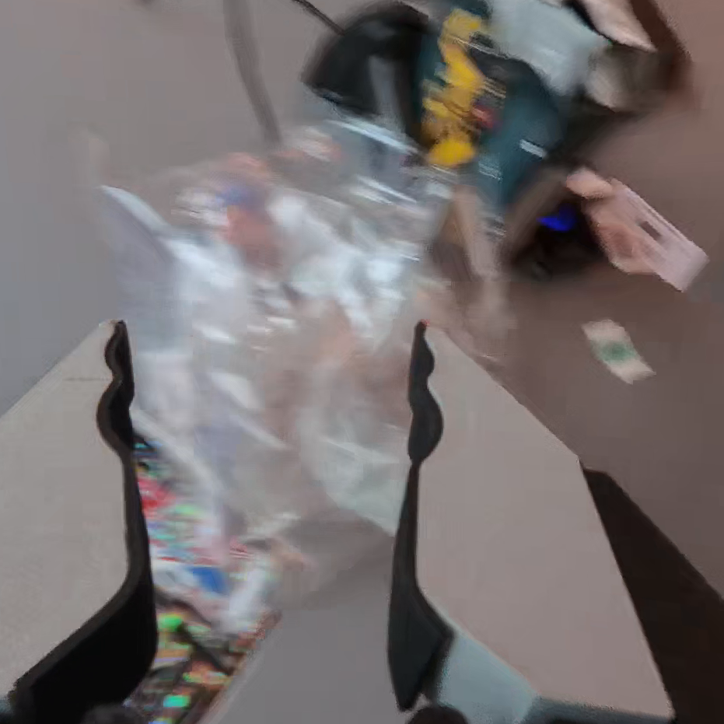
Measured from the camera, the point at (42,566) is 0.069 meters away.
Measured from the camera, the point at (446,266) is 0.360 meters away.
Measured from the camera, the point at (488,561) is 0.079 meters away.
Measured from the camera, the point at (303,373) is 0.331 meters away.
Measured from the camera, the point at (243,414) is 0.335 meters away.
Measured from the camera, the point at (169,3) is 0.464 meters away.
